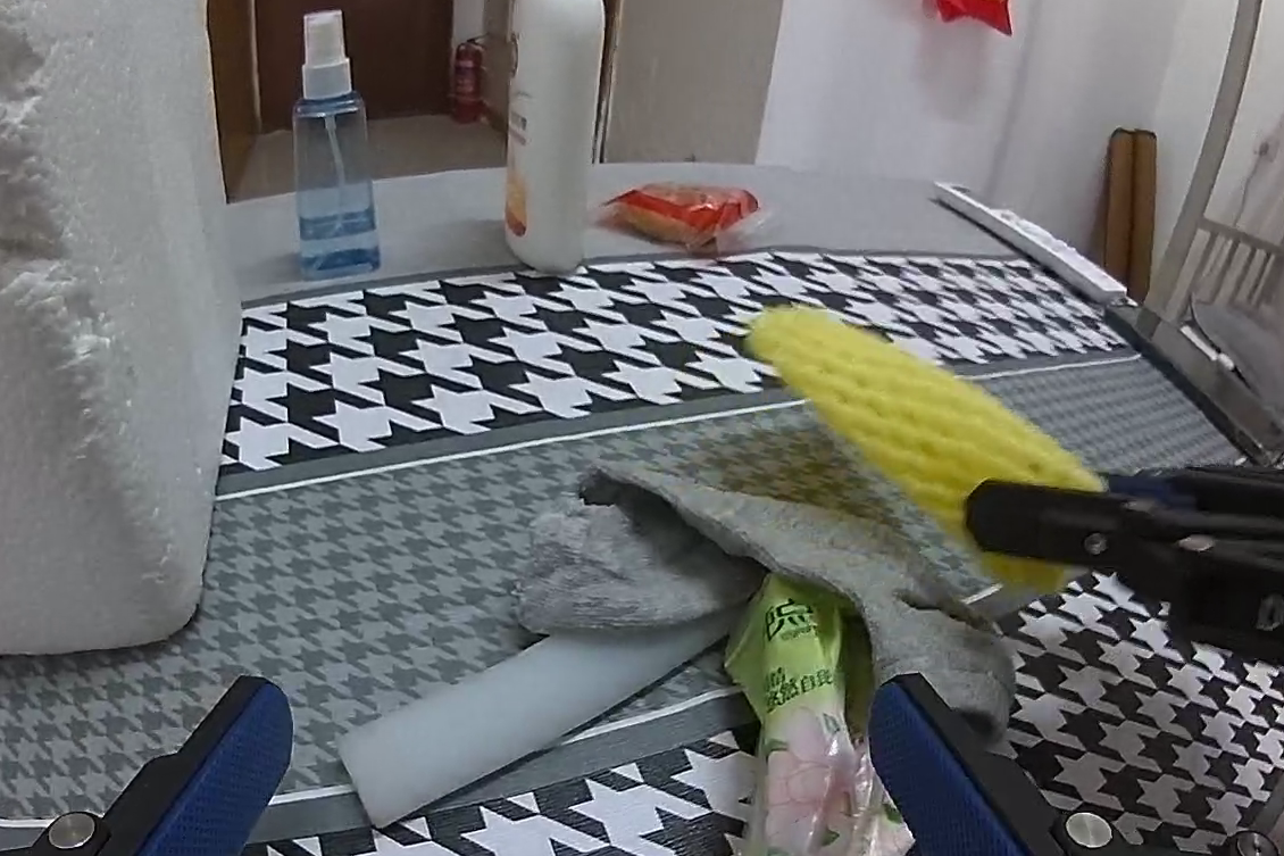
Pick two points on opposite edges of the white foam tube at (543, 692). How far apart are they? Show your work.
Real size ≈ 2.1 cm
Endpoints: (524, 652), (564, 735)
Apparent size = sqrt((564 - 524)^2 + (735 - 652)^2) = 92 px
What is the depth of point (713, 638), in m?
0.171
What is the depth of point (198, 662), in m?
0.159
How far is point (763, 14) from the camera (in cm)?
115.0
